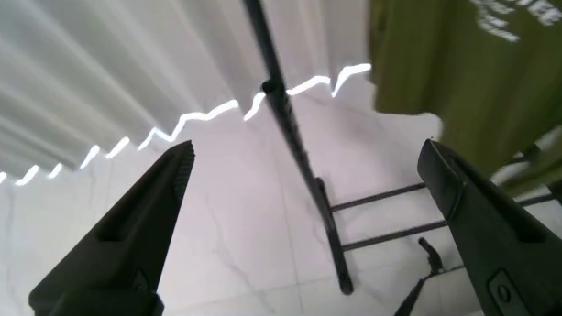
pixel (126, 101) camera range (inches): 48.7
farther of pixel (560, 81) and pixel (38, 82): pixel (38, 82)
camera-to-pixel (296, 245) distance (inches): 41.0
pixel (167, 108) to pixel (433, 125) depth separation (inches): 8.4
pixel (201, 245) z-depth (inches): 44.2
